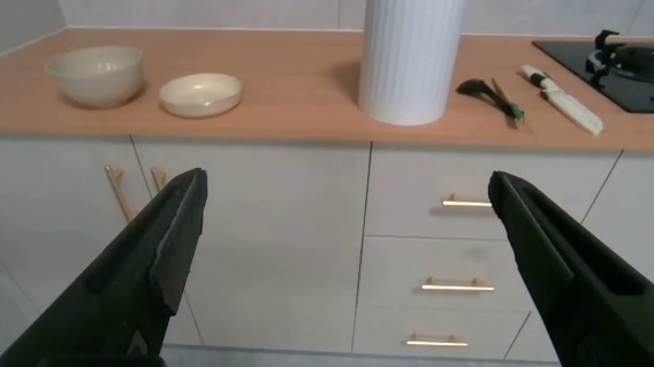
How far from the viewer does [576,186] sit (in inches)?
23.58

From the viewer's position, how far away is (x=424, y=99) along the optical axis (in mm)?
524

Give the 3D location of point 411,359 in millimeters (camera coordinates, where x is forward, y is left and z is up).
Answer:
(993, -225, -465)

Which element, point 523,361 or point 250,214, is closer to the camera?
point 250,214

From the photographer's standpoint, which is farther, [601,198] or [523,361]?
[523,361]

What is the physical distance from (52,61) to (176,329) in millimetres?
635

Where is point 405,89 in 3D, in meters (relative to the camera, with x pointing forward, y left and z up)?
(0.514, -0.107, 0.127)

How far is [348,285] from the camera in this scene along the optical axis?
76.1 centimetres

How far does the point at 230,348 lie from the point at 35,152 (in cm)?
68.3

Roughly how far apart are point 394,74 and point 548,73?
42.1cm

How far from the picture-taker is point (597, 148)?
0.542 meters

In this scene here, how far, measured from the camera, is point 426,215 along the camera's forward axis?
0.641 metres

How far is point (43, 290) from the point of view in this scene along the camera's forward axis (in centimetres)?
84.5

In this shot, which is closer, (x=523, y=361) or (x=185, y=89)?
(x=185, y=89)

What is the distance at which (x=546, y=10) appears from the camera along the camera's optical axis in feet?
3.072

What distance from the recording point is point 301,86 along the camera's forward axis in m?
0.656

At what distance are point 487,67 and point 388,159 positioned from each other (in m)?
0.358

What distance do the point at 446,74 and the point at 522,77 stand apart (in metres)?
0.290

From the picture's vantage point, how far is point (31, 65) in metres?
0.744

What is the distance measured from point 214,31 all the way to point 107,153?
51.4 centimetres

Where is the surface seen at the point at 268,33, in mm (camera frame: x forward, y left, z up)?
(962, 145, 378)
